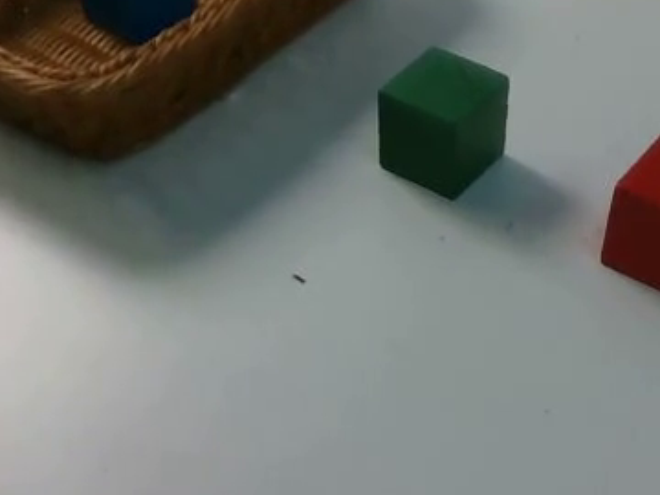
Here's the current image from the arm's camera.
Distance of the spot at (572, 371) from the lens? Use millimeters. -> ~505 millimeters
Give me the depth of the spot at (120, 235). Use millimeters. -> ~582 millimeters
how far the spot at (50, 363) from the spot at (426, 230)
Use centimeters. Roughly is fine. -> ~20 centimeters
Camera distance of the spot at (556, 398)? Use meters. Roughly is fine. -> ~0.49 meters
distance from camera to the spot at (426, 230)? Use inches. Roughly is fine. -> ~23 inches
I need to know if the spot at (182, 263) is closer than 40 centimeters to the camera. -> No
